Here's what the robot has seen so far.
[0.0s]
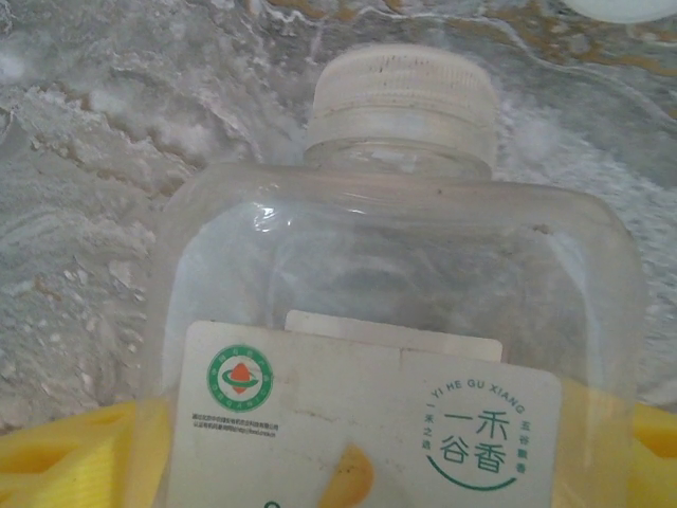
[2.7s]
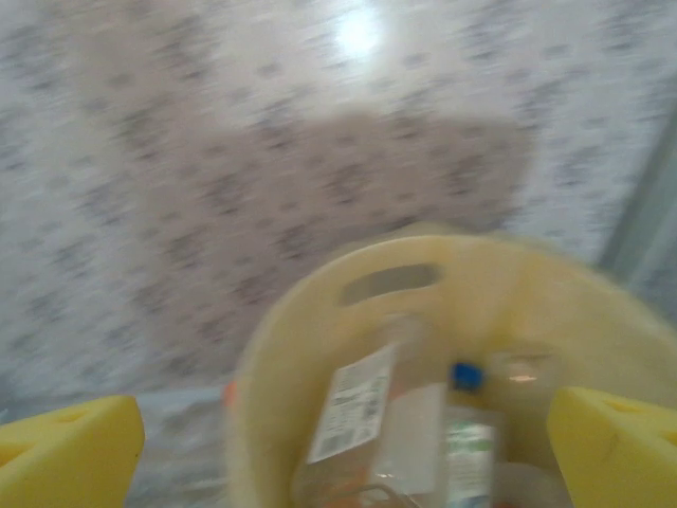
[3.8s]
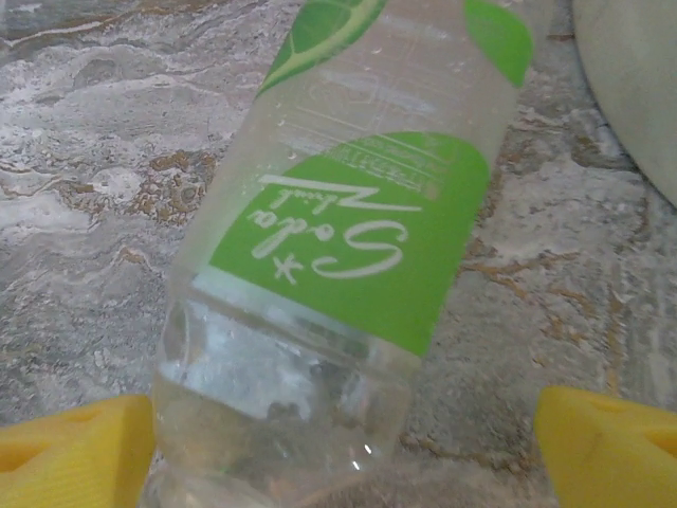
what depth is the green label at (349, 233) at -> 7.4 cm
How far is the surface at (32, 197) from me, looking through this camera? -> 14.2 cm
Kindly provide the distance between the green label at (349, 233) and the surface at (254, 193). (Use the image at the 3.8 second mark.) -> 1.9 cm
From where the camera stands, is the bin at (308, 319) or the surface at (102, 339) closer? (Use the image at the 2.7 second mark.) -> the bin at (308, 319)
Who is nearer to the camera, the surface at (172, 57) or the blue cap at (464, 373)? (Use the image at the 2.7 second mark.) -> the surface at (172, 57)
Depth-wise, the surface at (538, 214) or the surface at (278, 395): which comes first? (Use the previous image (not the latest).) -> the surface at (278, 395)
